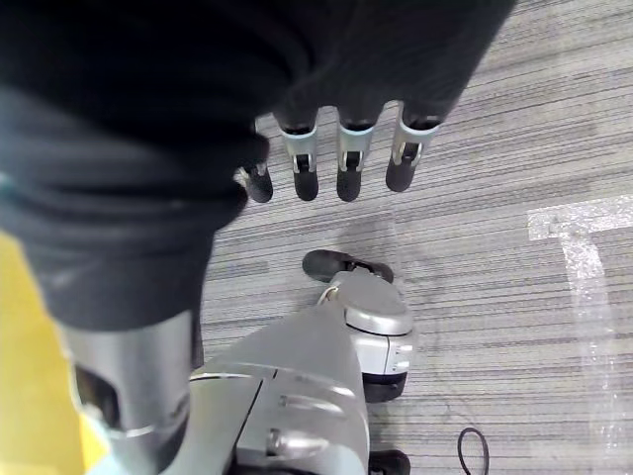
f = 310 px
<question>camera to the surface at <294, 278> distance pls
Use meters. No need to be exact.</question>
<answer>~0.66 m</answer>
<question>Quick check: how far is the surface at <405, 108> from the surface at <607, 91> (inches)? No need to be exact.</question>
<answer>~24 in</answer>
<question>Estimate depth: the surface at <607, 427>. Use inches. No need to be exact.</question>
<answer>~19 in</answer>
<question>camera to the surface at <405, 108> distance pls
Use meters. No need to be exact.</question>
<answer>~0.12 m</answer>
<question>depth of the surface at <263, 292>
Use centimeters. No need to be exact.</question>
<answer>~68 cm</answer>
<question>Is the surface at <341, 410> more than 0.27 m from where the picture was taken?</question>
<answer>No</answer>
